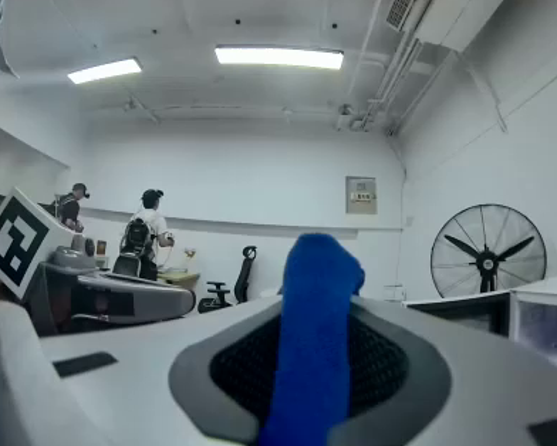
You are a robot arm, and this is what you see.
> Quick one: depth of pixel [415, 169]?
246 cm
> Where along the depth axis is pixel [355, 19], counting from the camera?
147 cm
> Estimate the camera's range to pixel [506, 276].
90 cm
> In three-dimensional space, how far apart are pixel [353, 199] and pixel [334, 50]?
194 cm
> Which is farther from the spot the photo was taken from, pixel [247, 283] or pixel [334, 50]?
pixel [247, 283]
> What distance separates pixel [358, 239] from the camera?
284 cm
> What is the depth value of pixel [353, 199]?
287 cm
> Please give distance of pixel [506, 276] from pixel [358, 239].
197 cm
